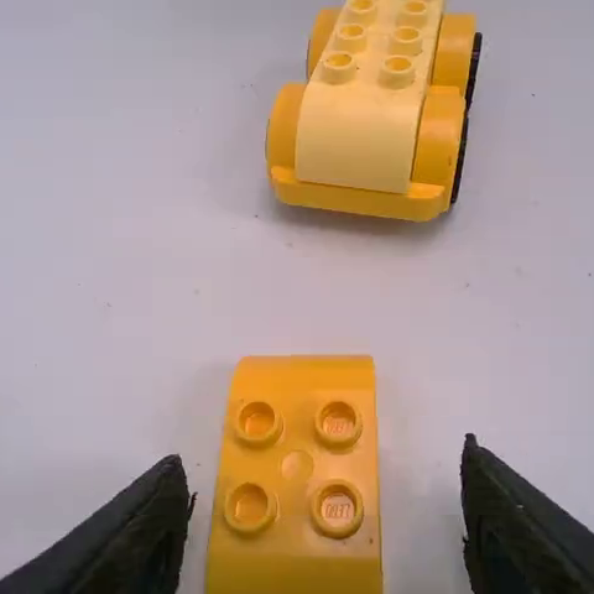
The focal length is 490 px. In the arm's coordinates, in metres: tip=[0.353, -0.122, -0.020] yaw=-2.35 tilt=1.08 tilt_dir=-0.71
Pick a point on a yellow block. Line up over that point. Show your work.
Yellow block: pixel (295, 520)
Going straight down, the gripper lands at: (323, 477)
Offset right in the image ≈ -0.004 m
Offset up in the image ≈ -0.010 m
Image right, in the arm's axes = (cos(yaw), sin(yaw)) = (cos(-2.35), sin(-2.35)) = (-0.703, -0.711)
Image up, in the arm's axes = (-sin(yaw), cos(yaw)) = (0.711, -0.703)
Move = offset right * image right + offset up * image up = -0.004 * (-0.703, -0.711) + (-0.010) * (0.711, -0.703) = (-0.004, 0.010) m
Target = tip + move = (0.353, -0.122) + (-0.004, 0.010) = (0.349, -0.112) m
Distance to move = sqrt((-0.004)^2 + 0.010^2) = 0.011 m
Already lined up (within 0.02 m)? 0.011 < 0.02, so yes
